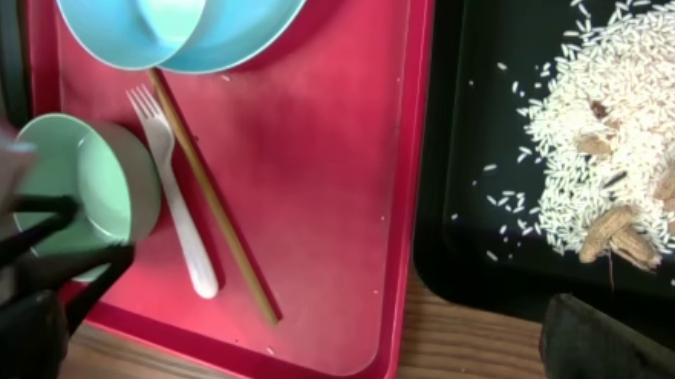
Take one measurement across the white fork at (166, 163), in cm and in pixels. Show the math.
Actual size ≈ 16.0 cm
Edges: (140, 86), (212, 295)
Apparent size = √((212 − 140)² + (295 − 86)²) = 221 px
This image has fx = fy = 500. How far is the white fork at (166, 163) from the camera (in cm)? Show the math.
Depth = focal length × actual size / apparent size = 500 × 16.0 / 221 = 36.2 cm
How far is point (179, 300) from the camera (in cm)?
37.9
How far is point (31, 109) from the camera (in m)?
0.391
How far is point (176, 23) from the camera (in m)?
0.334
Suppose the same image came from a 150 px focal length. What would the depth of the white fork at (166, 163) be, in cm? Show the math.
Depth = focal length × actual size / apparent size = 150 × 16.0 / 221 = 10.9 cm
